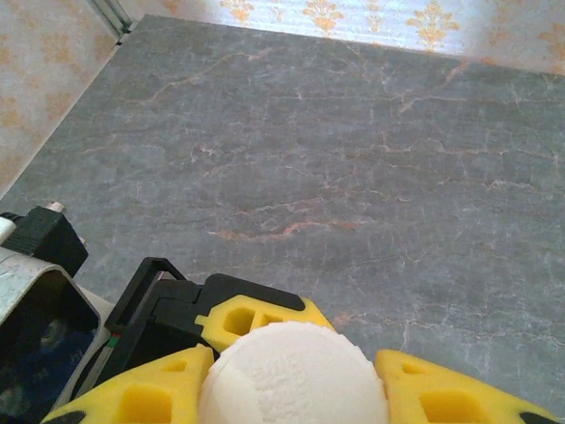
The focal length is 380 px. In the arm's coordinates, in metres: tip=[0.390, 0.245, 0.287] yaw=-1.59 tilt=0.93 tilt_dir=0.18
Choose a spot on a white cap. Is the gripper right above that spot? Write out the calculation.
White cap: at (294, 386)
Where the gripper would land: (301, 370)
Offset right in the picture: about 0.003 m
Offset up in the picture: about -0.005 m
Picture right, in the arm's axes = (cos(yaw), sin(yaw)) = (cos(-1.59), sin(-1.59)) = (-0.019, -1.000)
Picture up, in the arm's axes = (-sin(yaw), cos(yaw)) = (1.000, -0.019)
Move = offset right * picture right + offset up * picture up = 0.003 * (-0.019, -1.000) + (-0.005) * (1.000, -0.019) = (-0.005, -0.003) m
Target = tip + move = (0.390, 0.245) + (-0.005, -0.003) = (0.385, 0.242) m
Distance to move = sqrt((-0.005)^2 + (-0.003)^2) = 0.006 m
Lined up (within 0.02 m)? 0.006 < 0.02, so yes
